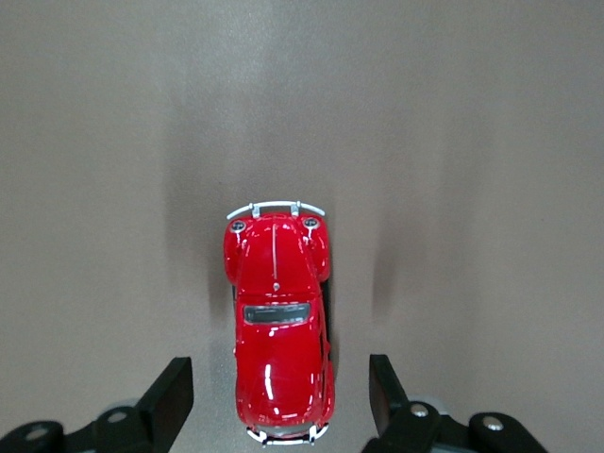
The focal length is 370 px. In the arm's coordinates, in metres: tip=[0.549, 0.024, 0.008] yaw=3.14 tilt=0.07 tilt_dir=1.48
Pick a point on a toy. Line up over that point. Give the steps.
Toy: at (278, 330)
Spot straight below the gripper: (281, 368)
Error right in the image ≈ 0.001 m
Error up in the image ≈ 0.027 m
Image right, in the arm's axes = (cos(yaw), sin(yaw)) = (cos(3.14), sin(3.14)) = (-1.000, 0.002)
Image up, in the arm's axes = (-sin(yaw), cos(yaw)) = (-0.002, -1.000)
Move = error right × image right + error up × image up = 0.001 × (-1.000, 0.002) + 0.027 × (-0.002, -1.000) = (-0.001, -0.027) m
New position = tip + move = (0.549, 0.024) + (-0.001, -0.027) = (0.548, -0.003) m
Length of the move = √((-0.001)² + (-0.027)²) = 0.027 m
Lined up to begin with (within 0.02 m)? 0.027 ≥ 0.02, so no
